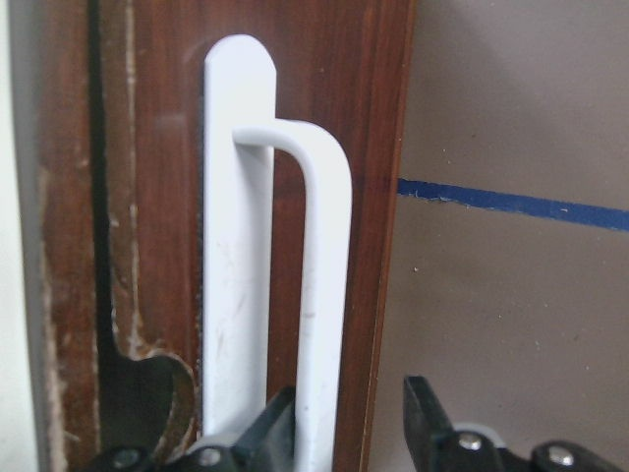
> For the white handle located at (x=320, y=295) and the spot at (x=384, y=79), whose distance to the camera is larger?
The spot at (x=384, y=79)
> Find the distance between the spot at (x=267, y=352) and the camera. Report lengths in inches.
6.7 inches
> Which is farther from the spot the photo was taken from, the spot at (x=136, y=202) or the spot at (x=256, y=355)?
The spot at (x=256, y=355)
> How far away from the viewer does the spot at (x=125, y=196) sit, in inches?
4.5 inches
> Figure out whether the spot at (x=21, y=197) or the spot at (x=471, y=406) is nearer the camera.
The spot at (x=21, y=197)
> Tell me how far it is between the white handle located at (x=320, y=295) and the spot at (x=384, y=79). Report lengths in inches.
5.8 inches
